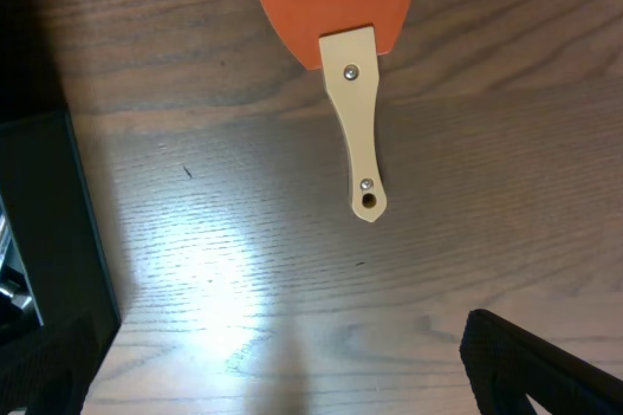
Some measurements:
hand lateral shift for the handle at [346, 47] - Right by 4.1 centimetres
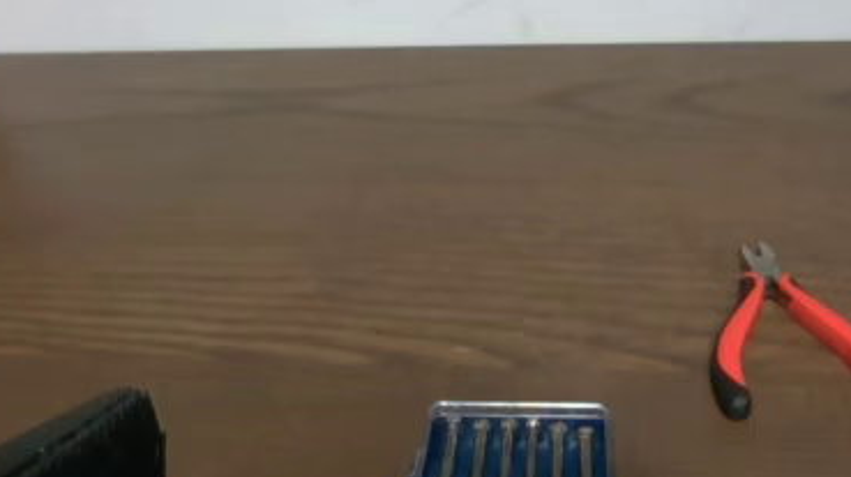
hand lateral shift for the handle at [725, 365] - Right by 8.0 centimetres
